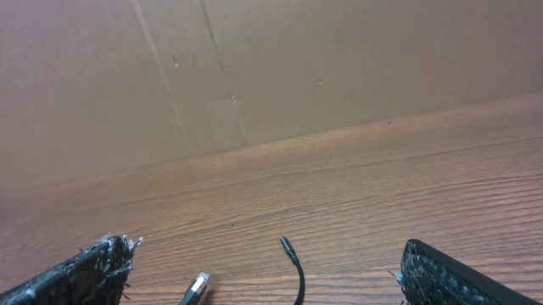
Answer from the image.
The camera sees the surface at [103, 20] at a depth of 573mm.
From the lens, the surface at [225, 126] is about 644mm away.
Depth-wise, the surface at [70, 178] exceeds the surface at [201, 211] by 306mm.
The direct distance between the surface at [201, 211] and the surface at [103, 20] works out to 456mm.
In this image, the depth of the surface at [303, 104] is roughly 598mm.
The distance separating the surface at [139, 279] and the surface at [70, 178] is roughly 568mm.
